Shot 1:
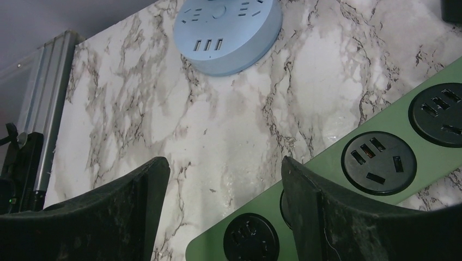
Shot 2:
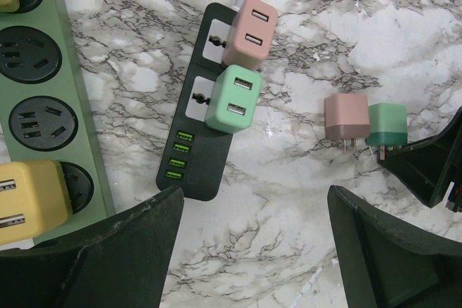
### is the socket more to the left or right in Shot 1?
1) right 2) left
1)

